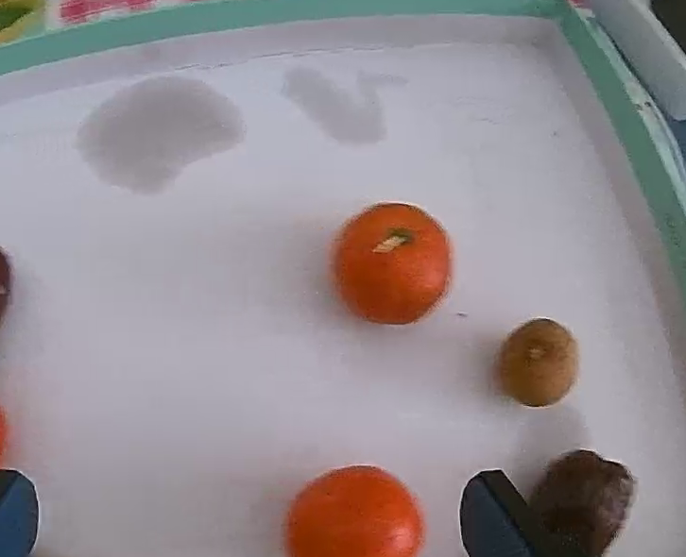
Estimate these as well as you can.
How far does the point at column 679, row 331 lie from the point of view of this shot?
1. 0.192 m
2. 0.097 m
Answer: 1
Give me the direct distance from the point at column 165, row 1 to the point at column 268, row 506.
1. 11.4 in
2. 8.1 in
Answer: 2
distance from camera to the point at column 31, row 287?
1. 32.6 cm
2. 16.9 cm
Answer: 2
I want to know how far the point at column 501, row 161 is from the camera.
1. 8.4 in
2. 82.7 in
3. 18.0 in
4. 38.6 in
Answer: 1
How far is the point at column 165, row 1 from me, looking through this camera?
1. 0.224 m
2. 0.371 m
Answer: 1
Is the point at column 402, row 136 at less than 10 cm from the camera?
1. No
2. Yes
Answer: 1
